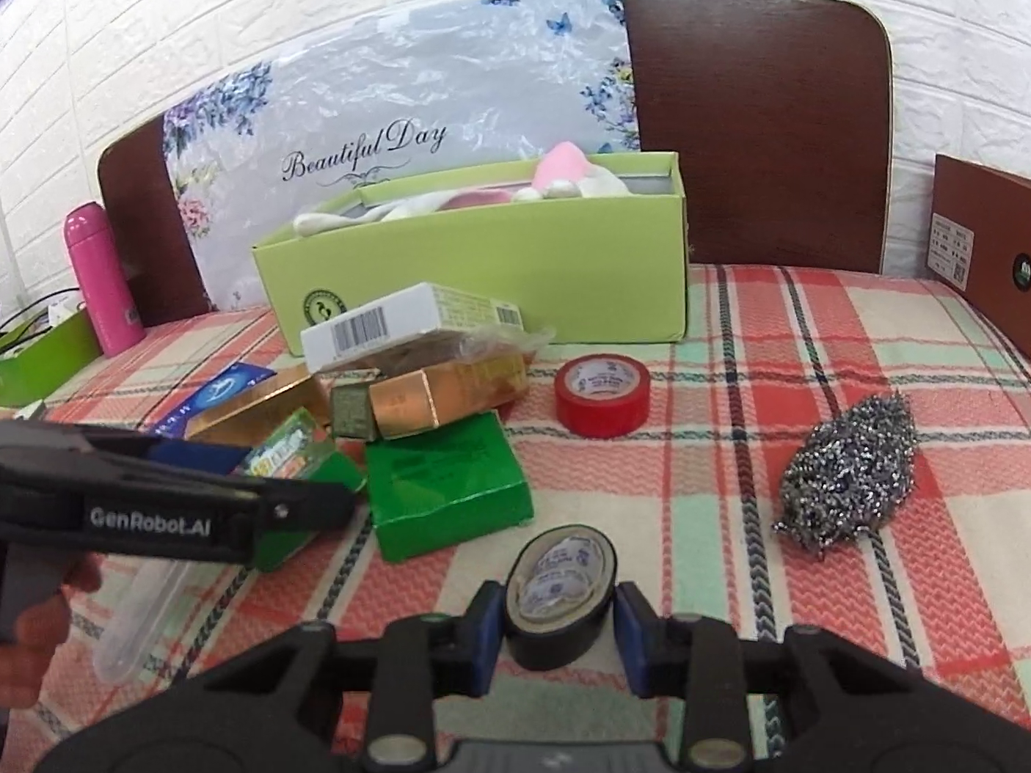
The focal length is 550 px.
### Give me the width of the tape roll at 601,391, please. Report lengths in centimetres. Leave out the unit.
4.4

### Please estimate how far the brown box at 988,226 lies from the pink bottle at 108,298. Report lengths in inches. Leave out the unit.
34.5

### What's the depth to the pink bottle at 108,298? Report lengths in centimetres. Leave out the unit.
47.1

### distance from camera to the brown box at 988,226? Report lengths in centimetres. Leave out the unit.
27.3

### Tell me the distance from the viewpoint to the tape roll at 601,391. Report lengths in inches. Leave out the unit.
10.2

